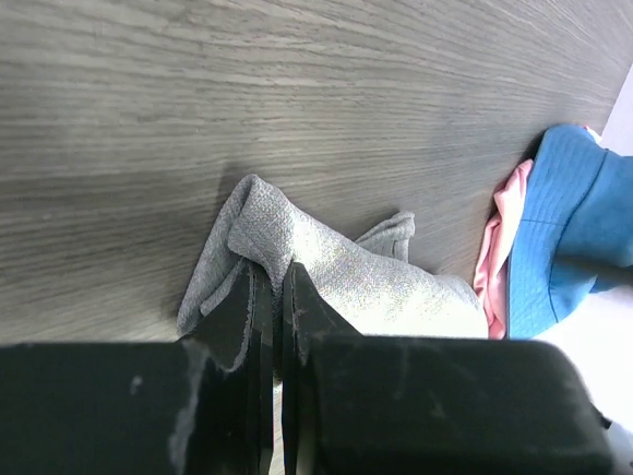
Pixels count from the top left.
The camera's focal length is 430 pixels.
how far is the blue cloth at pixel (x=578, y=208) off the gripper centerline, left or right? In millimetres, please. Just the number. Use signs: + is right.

258

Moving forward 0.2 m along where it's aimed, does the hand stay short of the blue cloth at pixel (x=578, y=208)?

no

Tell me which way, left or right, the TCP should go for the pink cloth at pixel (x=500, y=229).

right

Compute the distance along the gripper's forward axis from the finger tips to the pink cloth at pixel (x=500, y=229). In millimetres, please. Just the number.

139

